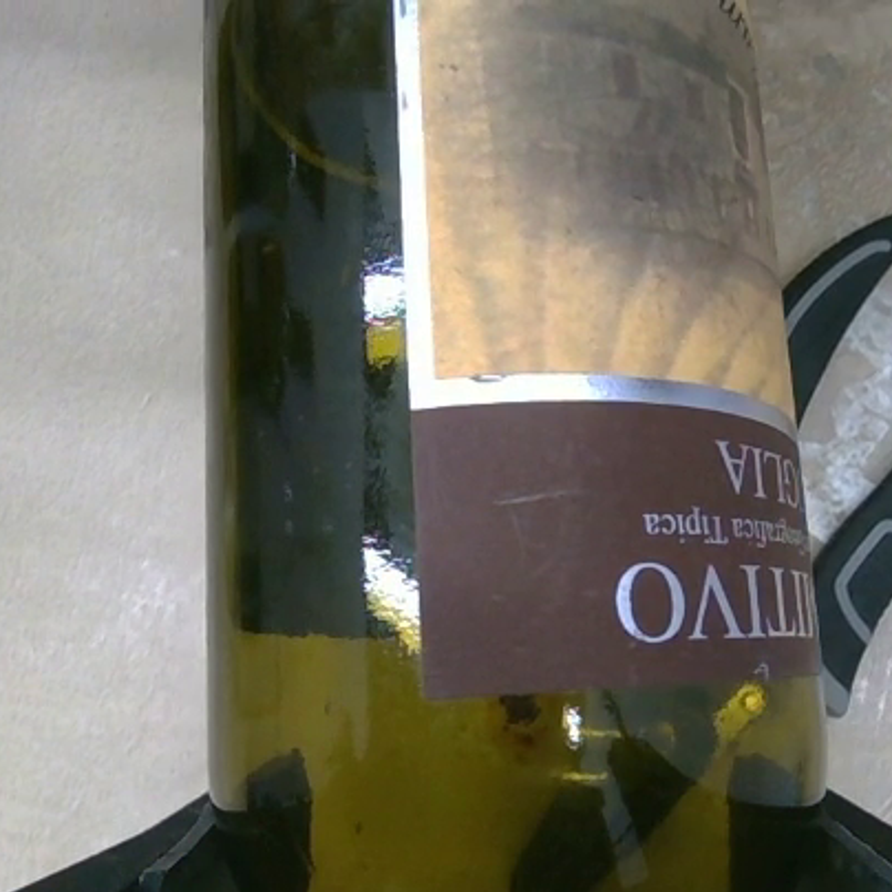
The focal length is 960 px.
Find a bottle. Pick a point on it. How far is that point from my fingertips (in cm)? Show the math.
Where the fingertips would meet: pixel (521, 778), depth ≈ 14.6 cm
Bottle: pixel (515, 751), depth ≈ 8.4 cm
Ahead = object depth − fingertip depth = 8.4 − 14.6 = -6.2 cm
Right of the fingertips ≈ 0.0 cm
Down from the fingertips ≈ -1.8 cm
Total distance = √(ahead² + right² + down²) = √((-6.2)² + 0.0² + (-1.8)²) = 6.5 cm
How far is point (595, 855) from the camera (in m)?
0.085
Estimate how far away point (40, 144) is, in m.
0.239
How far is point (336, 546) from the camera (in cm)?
8.9
